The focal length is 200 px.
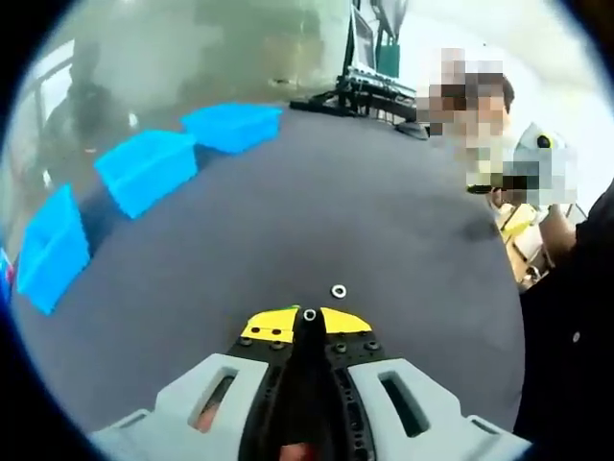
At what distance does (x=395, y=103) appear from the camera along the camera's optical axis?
517 mm

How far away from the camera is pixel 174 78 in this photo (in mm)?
303

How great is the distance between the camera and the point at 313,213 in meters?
0.195

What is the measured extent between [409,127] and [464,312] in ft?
1.702

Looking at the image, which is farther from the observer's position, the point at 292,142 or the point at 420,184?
the point at 292,142

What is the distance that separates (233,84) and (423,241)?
24.98 inches

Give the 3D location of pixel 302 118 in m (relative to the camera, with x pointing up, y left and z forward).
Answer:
(0.264, 0.027, 0.472)

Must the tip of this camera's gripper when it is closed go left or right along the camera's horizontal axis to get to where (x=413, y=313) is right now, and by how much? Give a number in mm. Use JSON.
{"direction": "right", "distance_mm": 75}

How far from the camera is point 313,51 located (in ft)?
2.200

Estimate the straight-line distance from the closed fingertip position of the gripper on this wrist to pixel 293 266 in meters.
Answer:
0.032

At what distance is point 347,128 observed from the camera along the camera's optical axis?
445mm

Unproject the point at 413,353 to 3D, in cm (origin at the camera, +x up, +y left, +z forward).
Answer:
(-8.6, -6.5, 10.1)

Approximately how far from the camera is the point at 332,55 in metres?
0.804

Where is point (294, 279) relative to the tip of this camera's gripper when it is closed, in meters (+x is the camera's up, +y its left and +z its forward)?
(0.010, 0.011, 0.015)

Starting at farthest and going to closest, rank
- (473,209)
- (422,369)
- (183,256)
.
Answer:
(473,209) → (183,256) → (422,369)

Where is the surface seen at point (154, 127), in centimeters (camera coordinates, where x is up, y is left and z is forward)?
(22.3, 37.2, 33.1)

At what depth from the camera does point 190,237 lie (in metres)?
0.155

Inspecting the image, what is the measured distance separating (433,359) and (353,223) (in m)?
0.138

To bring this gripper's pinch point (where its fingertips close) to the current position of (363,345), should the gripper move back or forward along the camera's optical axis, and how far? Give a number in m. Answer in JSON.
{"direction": "back", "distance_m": 0.055}

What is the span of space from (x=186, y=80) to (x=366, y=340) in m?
0.587

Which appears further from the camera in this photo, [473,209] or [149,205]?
[473,209]

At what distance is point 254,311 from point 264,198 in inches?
4.77

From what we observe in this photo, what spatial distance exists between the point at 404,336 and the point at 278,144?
0.317 metres

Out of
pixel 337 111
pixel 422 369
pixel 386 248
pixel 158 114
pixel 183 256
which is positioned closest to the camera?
pixel 422 369

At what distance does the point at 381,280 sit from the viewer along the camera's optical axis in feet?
0.474

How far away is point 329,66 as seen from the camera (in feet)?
2.765
